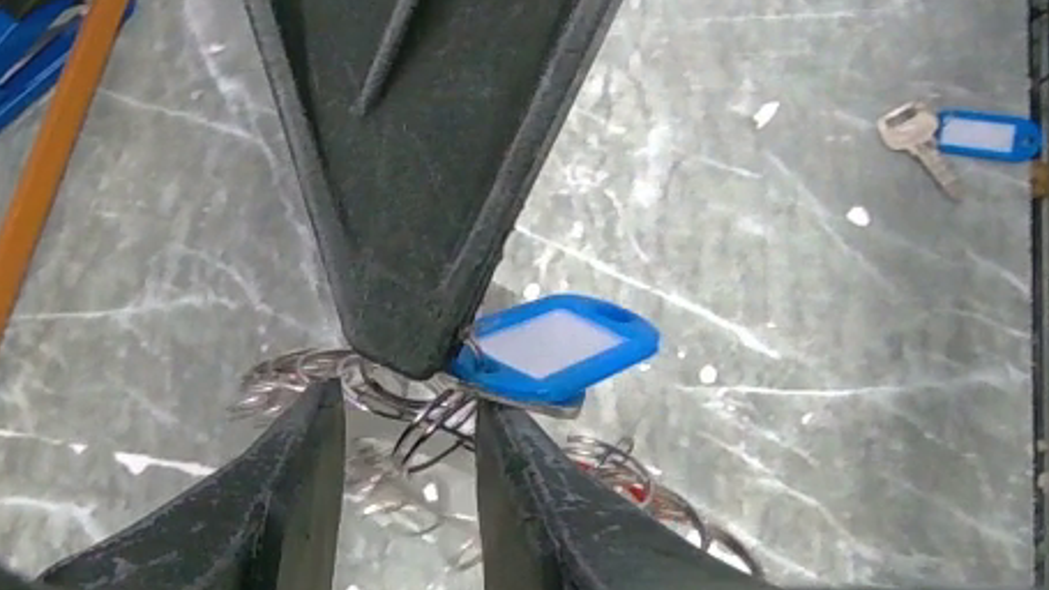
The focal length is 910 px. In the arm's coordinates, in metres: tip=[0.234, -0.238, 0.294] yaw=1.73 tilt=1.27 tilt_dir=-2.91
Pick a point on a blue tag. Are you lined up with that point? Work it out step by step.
Blue tag: at (545, 349)
Spot straight below the gripper: (425, 410)
Gap right in the image ≈ 0.022 m
Gap up in the image ≈ 0.006 m
Image right, in the arm's axes = (cos(yaw), sin(yaw)) = (cos(1.73), sin(1.73)) = (-0.159, 0.987)
Image up, in the arm's axes = (-sin(yaw), cos(yaw)) = (-0.987, -0.159)
Move = gap right × image right + gap up × image up = 0.022 × (-0.159, 0.987) + 0.006 × (-0.987, -0.159) = (-0.009, 0.021) m
Goal = tip + move = (0.234, -0.238) + (-0.009, 0.021) = (0.225, -0.217) m
Length of the move = √((-0.009)² + 0.021²) = 0.023 m
Lined up (within 0.02 m)? 0.023 ≥ 0.02, so no
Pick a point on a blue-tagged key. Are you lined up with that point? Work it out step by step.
Blue-tagged key: at (1006, 139)
Spot straight below the gripper: (425, 410)
Gap right in the image ≈ 0.212 m
Gap up in the image ≈ 0.193 m
Image right, in the arm's axes = (cos(yaw), sin(yaw)) = (cos(1.73), sin(1.73)) = (-0.159, 0.987)
Image up, in the arm's axes = (-sin(yaw), cos(yaw)) = (-0.987, -0.159)
Move = gap right × image right + gap up × image up = 0.212 × (-0.159, 0.987) + 0.193 × (-0.987, -0.159) = (-0.224, 0.179) m
Goal = tip + move = (0.234, -0.238) + (-0.224, 0.179) = (0.010, -0.059) m
Length of the move = √((-0.224)² + 0.179²) = 0.287 m
Lined up (within 0.02 m)? 0.287 ≥ 0.02, so no
